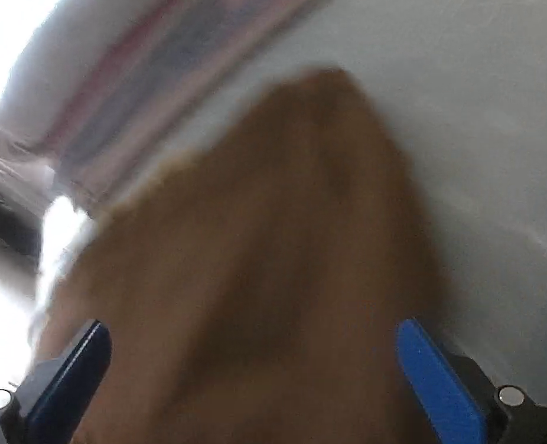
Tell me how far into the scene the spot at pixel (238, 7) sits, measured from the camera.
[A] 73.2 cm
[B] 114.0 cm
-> [A]
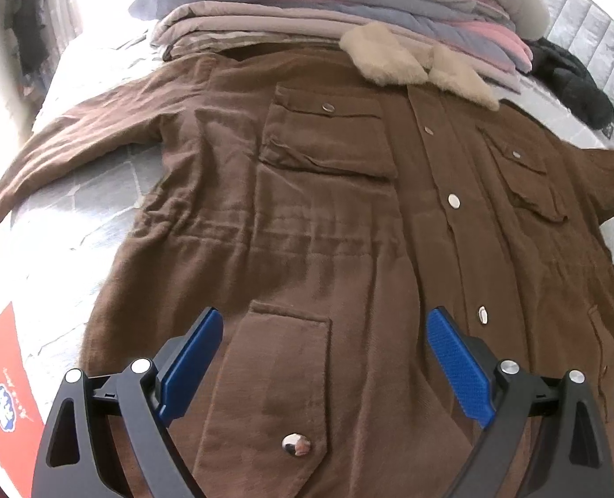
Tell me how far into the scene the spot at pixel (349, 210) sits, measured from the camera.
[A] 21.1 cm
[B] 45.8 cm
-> [A]
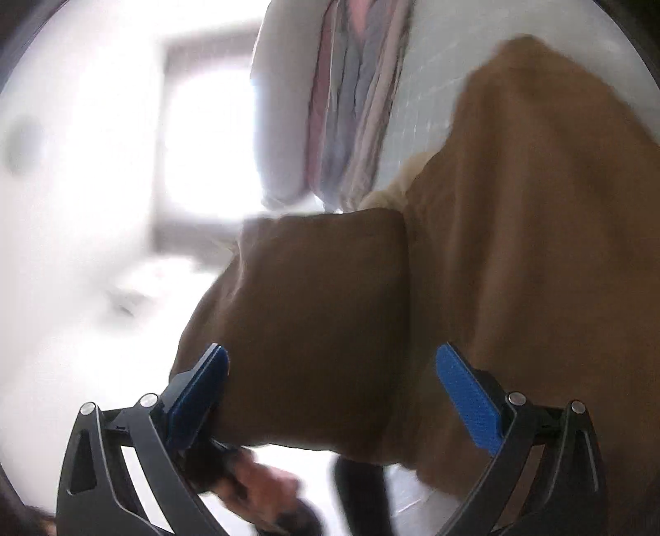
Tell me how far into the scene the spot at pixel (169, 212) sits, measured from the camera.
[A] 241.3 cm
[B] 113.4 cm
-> [A]
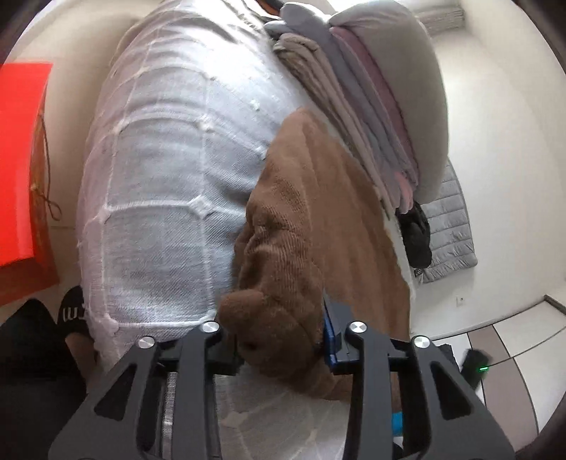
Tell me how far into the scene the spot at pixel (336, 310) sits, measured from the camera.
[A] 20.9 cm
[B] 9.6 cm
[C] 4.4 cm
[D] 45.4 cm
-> [B]
